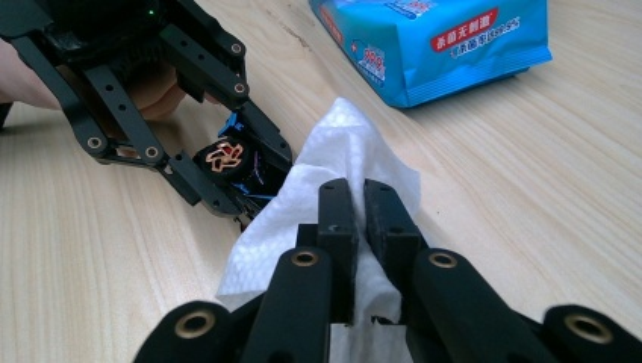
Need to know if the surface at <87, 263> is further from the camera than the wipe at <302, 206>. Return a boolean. True
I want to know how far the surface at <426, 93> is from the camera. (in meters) ~0.22 meters.
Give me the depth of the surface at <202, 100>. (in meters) ~0.20 meters.
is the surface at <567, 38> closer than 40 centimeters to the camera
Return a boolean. True
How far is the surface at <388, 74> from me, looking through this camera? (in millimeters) ~229 millimeters.
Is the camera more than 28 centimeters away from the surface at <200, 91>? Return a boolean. False
